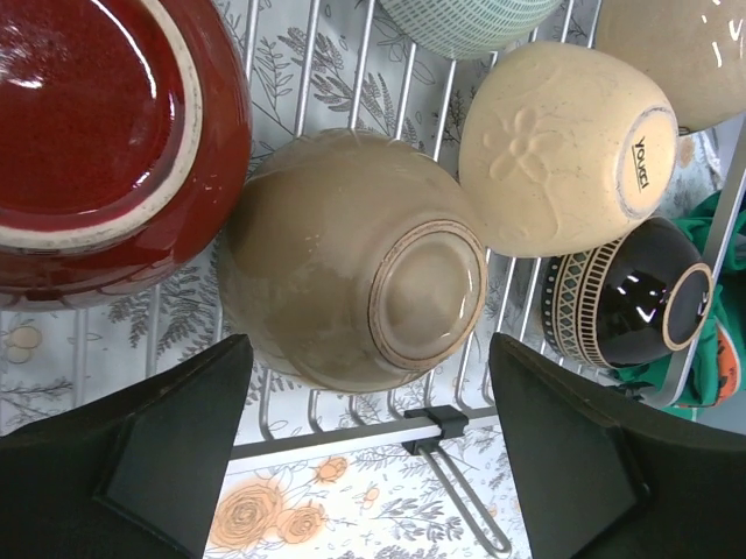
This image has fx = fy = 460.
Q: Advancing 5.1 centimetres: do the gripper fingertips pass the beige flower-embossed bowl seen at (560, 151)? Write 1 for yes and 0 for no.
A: 0
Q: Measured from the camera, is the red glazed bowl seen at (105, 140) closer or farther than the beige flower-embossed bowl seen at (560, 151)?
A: closer
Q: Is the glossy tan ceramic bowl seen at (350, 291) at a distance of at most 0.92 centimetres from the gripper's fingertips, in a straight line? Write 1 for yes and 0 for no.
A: 0
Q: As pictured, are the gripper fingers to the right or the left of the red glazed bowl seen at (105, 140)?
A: right
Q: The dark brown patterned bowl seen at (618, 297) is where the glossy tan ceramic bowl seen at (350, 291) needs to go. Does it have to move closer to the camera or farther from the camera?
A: farther
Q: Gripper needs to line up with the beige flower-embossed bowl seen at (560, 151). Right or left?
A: right
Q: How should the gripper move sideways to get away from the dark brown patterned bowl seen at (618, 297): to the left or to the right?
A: left
